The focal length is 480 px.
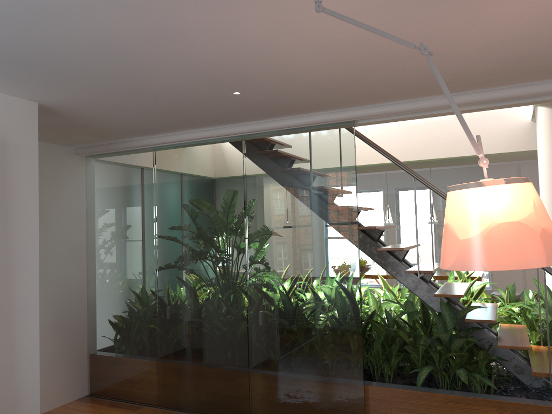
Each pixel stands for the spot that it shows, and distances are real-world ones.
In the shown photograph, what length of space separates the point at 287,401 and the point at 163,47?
8.84 ft

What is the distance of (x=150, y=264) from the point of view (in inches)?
168

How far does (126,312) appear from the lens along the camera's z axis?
172 inches

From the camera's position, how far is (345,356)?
11.2 feet

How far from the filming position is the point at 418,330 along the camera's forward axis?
382 cm

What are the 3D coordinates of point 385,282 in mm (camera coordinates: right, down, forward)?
(1230, 847, 5387)

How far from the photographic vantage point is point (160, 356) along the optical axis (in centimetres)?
413

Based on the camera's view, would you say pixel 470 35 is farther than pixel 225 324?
No

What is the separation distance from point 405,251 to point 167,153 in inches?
85.4

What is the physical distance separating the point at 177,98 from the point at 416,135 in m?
3.39

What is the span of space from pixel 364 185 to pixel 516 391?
10.2 ft

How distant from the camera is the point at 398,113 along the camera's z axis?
328 centimetres

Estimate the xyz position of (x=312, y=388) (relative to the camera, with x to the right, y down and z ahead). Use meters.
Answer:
(0.27, 1.34, 3.53)

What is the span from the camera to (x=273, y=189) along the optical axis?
12.2 feet

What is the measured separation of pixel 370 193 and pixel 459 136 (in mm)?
1214

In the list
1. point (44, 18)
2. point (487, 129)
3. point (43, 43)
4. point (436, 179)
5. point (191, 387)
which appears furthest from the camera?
point (436, 179)

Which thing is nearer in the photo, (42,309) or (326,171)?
(326,171)

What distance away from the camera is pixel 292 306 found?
3.61 meters

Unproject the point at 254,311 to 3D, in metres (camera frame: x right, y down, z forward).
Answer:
(-0.17, 0.82, 3.75)

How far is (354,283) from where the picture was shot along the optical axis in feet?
11.2

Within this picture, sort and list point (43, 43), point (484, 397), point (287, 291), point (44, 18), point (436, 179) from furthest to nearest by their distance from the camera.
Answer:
1. point (436, 179)
2. point (287, 291)
3. point (484, 397)
4. point (43, 43)
5. point (44, 18)

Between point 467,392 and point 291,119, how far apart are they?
2.27 m
